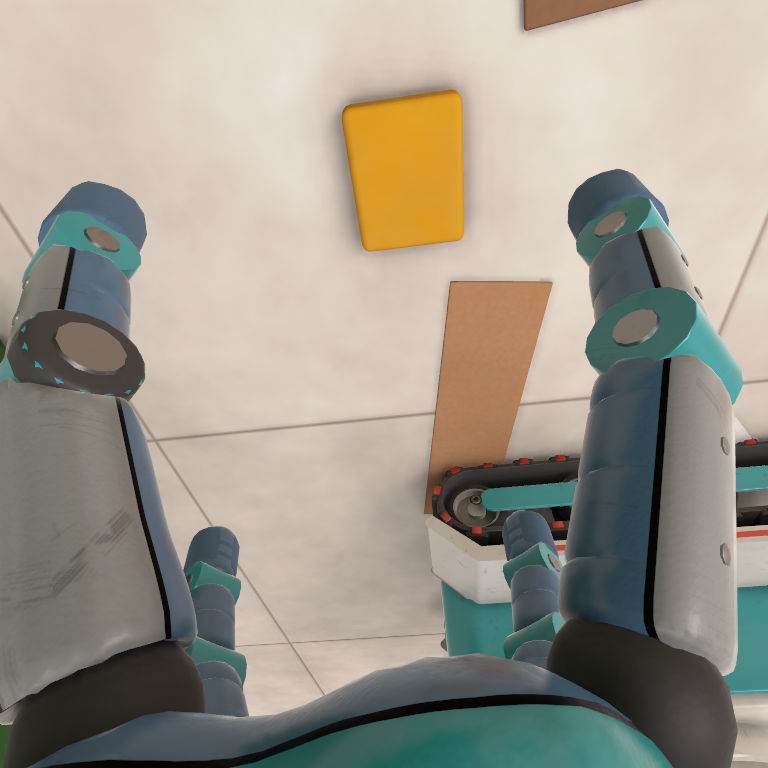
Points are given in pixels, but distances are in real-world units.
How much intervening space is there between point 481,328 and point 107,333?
39.0cm

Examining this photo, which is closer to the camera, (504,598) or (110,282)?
(110,282)

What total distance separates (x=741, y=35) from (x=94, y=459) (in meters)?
0.420

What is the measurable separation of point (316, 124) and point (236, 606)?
780 mm

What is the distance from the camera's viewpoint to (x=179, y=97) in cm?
30.9

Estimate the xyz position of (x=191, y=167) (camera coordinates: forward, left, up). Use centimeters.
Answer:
(33.7, 14.2, 16.0)

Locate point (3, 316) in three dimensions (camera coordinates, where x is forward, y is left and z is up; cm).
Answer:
(41.8, 34.8, 6.2)

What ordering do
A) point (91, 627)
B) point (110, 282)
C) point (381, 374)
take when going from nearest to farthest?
point (91, 627) → point (110, 282) → point (381, 374)

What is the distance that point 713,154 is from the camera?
0.335 metres

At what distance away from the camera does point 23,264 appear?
0.385 m

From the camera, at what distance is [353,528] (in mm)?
649

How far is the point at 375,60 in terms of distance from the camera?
29.6cm

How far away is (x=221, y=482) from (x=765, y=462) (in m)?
0.663

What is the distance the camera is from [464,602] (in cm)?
52.6

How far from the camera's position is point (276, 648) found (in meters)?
0.930

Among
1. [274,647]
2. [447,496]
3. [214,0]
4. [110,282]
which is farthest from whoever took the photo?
[274,647]

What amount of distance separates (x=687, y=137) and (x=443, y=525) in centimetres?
39.5

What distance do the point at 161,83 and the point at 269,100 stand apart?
71 millimetres

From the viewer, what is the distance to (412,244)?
1.164 feet

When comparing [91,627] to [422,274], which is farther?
[422,274]

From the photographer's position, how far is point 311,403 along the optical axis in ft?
1.613

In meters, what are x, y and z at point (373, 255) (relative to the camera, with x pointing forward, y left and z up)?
(0.383, 0.009, 0.108)

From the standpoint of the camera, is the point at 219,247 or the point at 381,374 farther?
the point at 381,374
